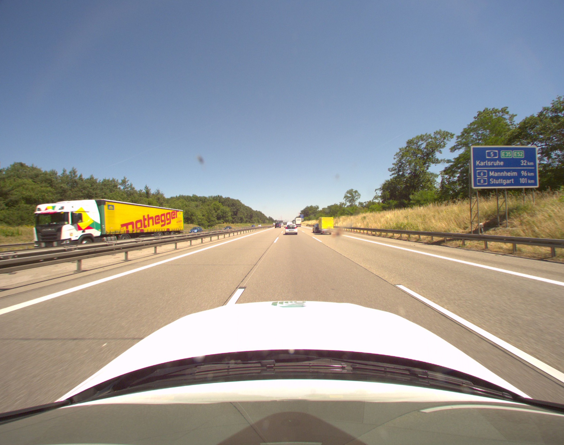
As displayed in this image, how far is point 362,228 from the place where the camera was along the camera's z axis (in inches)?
1313

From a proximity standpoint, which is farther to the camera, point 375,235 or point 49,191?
point 49,191

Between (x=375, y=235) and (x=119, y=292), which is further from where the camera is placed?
(x=375, y=235)

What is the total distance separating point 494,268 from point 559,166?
2691 centimetres

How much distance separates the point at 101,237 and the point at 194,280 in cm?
1714

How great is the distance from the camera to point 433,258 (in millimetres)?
8782

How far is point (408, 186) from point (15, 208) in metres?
74.0

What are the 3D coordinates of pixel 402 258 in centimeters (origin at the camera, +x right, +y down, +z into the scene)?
(477, 153, 865)

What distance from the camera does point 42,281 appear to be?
229 inches

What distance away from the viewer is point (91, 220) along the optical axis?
18254 millimetres

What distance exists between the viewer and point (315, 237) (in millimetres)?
22123

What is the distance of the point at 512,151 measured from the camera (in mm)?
12811

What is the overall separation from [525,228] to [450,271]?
8.38 meters

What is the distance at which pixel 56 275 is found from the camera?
21.8 ft

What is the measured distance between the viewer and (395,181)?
43.1 m

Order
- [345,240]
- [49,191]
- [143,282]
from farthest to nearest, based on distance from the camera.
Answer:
1. [49,191]
2. [345,240]
3. [143,282]

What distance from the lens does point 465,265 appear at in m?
7.24

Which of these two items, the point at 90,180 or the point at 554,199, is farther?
the point at 90,180

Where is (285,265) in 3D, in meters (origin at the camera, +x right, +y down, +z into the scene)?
(-0.03, 1.58, 7.55)

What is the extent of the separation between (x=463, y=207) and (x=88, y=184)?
7305 cm

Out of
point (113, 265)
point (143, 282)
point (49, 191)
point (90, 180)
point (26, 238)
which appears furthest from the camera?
point (90, 180)

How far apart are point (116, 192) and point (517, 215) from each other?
72.9 m

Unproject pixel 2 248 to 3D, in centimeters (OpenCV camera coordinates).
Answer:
(-2562, 242, 1910)
